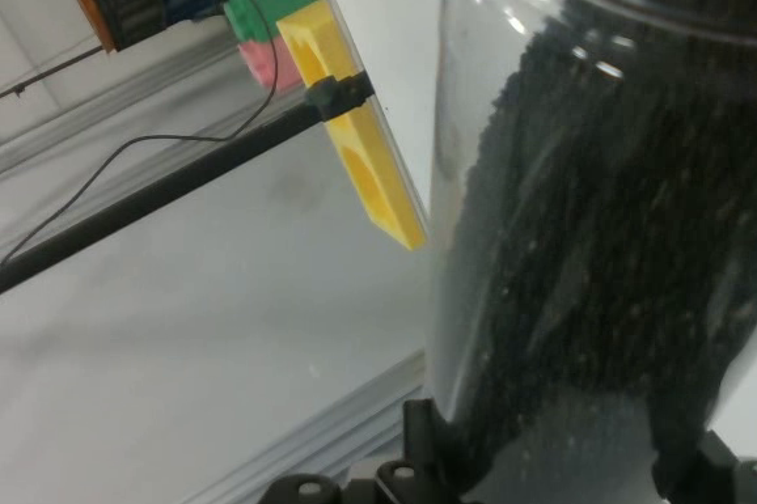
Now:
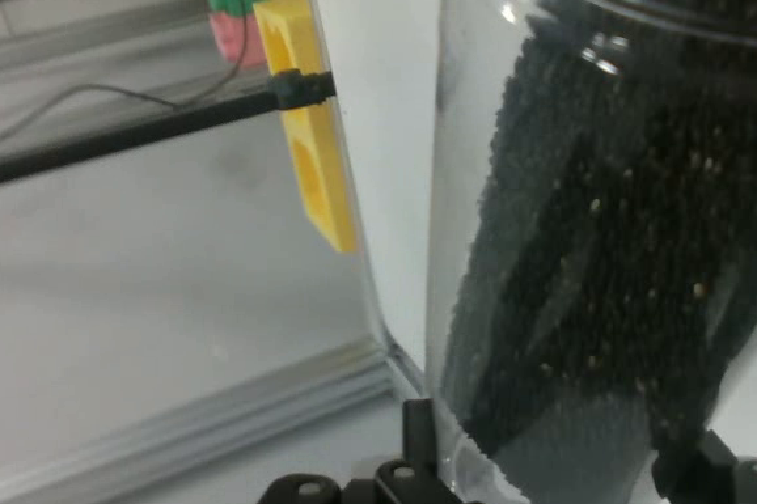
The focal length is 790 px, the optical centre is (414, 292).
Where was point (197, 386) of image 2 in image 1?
[299, 409]
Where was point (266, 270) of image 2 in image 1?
[342, 282]
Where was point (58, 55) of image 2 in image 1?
[107, 117]
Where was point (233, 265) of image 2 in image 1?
[310, 283]
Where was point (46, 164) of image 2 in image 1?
[112, 224]
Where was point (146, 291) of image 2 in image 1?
[233, 326]
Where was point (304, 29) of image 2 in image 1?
[330, 35]
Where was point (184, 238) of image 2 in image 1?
[258, 268]
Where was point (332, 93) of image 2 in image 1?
[370, 92]
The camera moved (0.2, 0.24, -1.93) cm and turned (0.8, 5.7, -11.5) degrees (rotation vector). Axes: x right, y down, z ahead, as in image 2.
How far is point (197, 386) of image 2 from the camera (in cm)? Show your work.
In image 1: (299, 409)
Lens distortion: small
Without the rotation = (299, 409) rotated by (-0.8, -5.7, 11.5) degrees = (195, 389)
Parallax in y = 389 - 386 = 3 px, too small to triangulate
Depth ≈ 107.2 cm
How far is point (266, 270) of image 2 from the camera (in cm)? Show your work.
In image 1: (342, 282)
Lens distortion: small
Without the rotation = (342, 282) rotated by (-0.8, -5.7, 11.5) degrees = (265, 271)
Parallax in x = 265 - 266 = -1 px, too small to triangulate
Depth ≈ 128.2 cm
